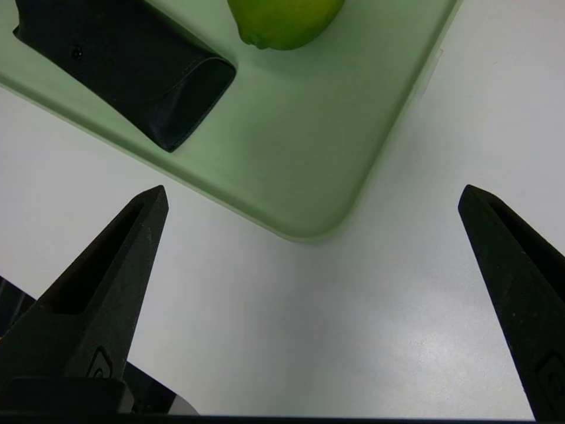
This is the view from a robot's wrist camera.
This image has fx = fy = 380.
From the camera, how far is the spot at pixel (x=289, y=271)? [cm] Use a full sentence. Along the camera's viewing axis, the spot at pixel (x=289, y=271) is 25.0 cm out.
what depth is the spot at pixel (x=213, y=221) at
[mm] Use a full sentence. Relative to the camera, the spot at pixel (x=213, y=221) sits at a depth of 261 mm.
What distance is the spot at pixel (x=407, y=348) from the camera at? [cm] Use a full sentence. The distance from the camera to the spot at pixel (x=407, y=348) is 23.4 cm.
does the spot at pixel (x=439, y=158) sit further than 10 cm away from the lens Yes
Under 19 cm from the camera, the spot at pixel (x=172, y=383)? No
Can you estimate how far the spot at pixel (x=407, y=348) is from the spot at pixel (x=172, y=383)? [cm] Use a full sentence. The distance separating the spot at pixel (x=172, y=383) and the spot at pixel (x=407, y=348) is roughly 16.6 cm.
